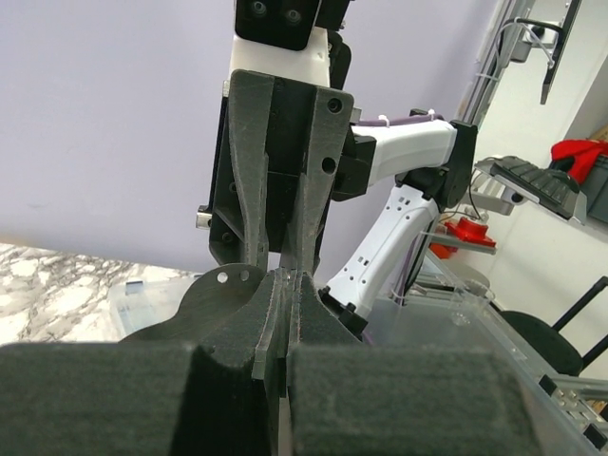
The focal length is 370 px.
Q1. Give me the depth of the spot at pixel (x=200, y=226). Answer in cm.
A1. 22.7 centimetres

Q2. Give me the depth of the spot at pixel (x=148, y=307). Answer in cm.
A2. 59.3 centimetres

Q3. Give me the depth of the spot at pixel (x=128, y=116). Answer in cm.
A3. 66.6 centimetres

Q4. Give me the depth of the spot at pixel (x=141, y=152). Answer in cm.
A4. 69.4 centimetres

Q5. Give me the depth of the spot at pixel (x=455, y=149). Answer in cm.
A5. 48.6 centimetres

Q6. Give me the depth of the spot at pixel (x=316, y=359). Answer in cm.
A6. 3.3 centimetres

